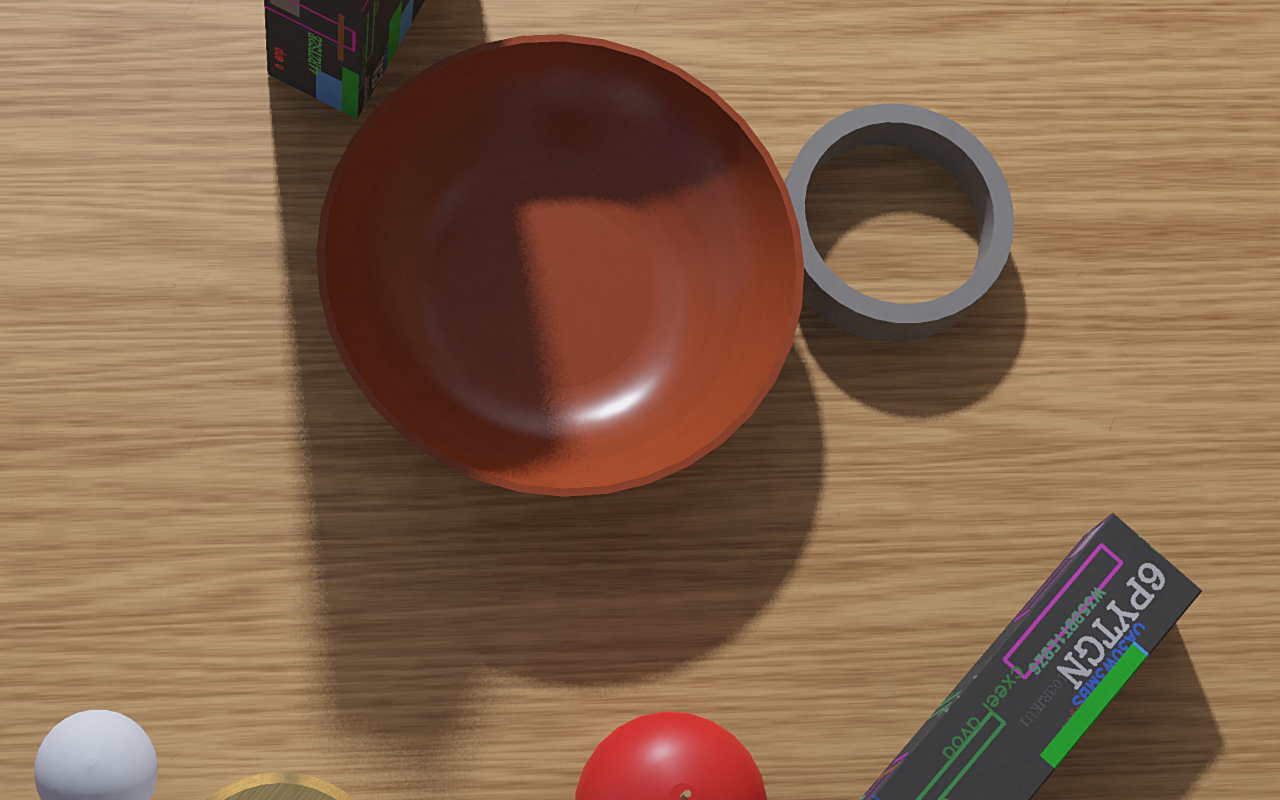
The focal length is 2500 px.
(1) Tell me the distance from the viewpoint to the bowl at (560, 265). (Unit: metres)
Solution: Approximately 0.980 m.
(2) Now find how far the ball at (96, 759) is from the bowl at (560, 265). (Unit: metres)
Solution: About 0.262 m, straight-line.
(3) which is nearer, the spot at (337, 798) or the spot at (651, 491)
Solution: the spot at (337, 798)
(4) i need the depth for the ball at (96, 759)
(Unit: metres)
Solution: Maybe 0.866 m.
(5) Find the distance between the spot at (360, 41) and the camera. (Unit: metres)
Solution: That's 0.920 m.
